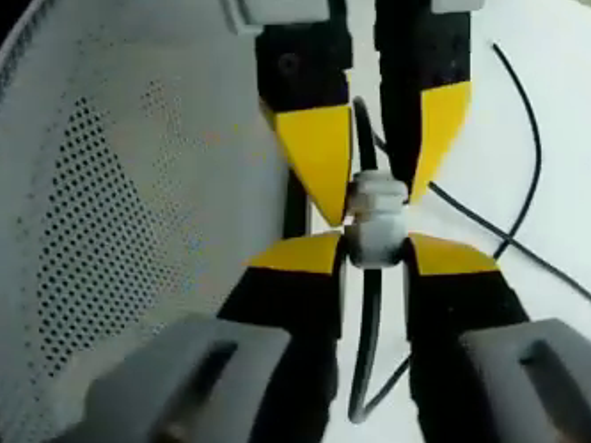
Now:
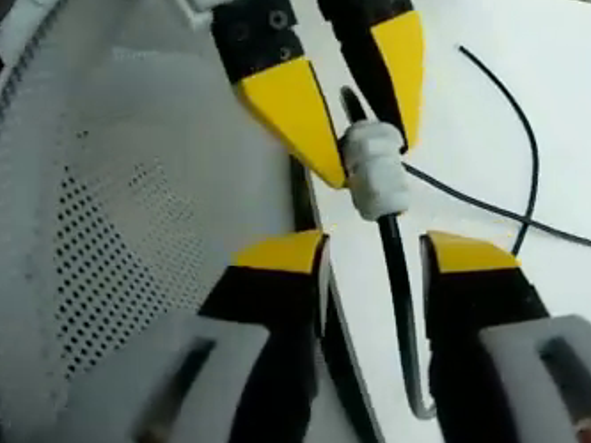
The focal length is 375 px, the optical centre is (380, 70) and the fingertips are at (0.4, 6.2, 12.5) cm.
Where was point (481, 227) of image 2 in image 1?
[465, 234]
